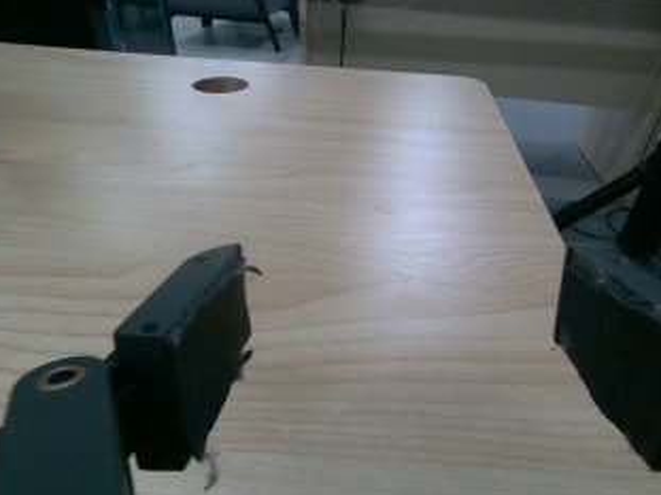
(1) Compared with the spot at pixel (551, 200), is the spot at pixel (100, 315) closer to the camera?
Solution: yes
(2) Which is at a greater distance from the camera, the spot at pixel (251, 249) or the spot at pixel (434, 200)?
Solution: the spot at pixel (434, 200)
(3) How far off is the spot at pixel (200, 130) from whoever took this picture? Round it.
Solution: approx. 34 centimetres
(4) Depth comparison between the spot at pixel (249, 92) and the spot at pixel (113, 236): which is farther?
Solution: the spot at pixel (249, 92)
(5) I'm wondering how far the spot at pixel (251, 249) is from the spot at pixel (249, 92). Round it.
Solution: approx. 24 centimetres
